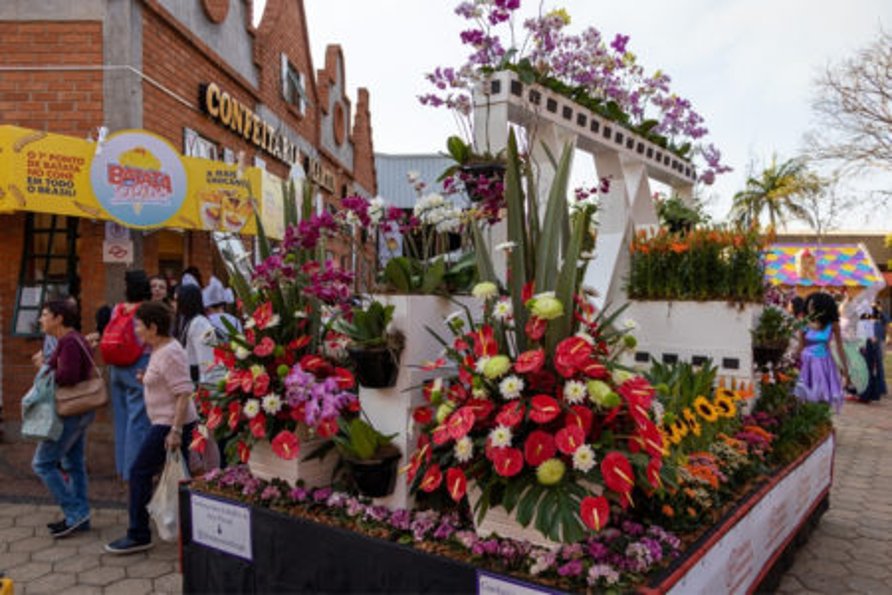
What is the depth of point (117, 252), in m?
6.312
